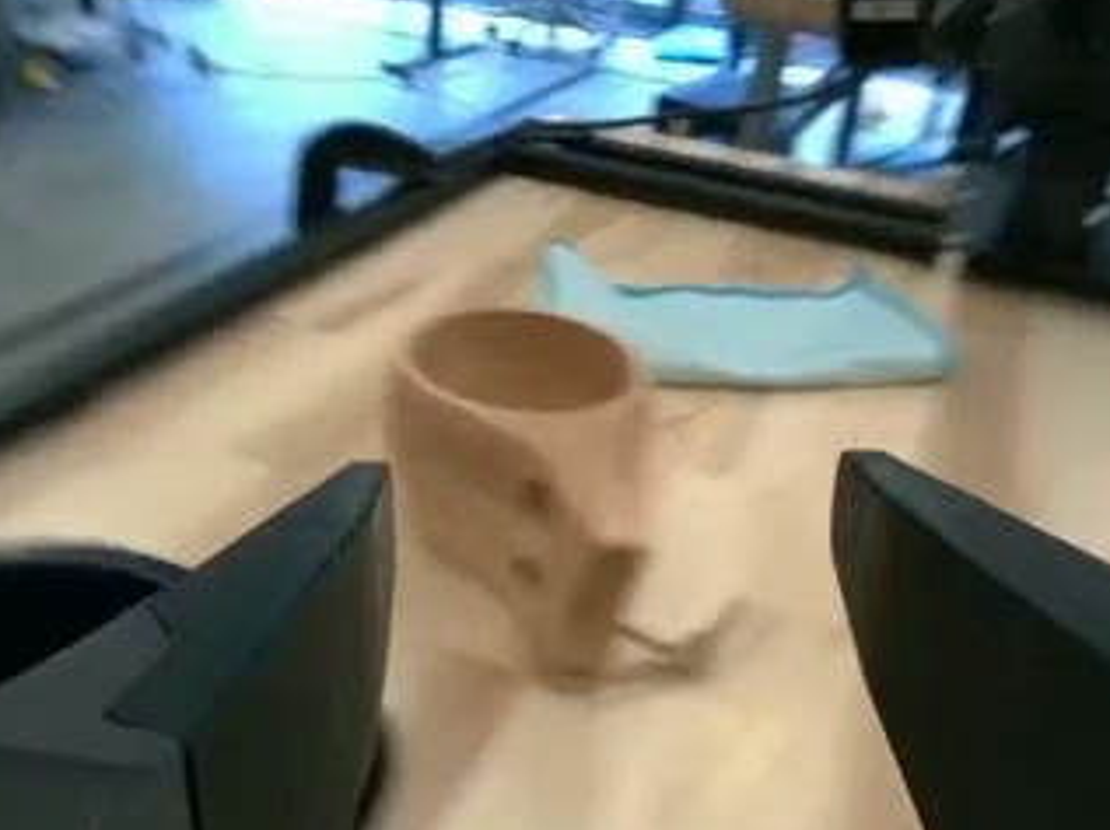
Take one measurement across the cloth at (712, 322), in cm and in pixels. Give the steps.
True size ≈ 20.6 cm
Opposite edges: (547, 309), (951, 343)
Size in pixels = sqrt((951 - 547)^2 + (343 - 309)^2) = 405 px
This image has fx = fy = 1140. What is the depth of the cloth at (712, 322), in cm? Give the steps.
Depth = focal length * true size / size in pixels = 1140 * 20.6 / 405 = 58.0 cm
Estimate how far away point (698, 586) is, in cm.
39.8
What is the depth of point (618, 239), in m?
0.716
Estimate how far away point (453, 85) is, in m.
4.045
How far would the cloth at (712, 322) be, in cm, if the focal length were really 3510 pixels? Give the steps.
Depth = focal length * true size / size in pixels = 3510 * 20.6 / 405 = 178.5 cm
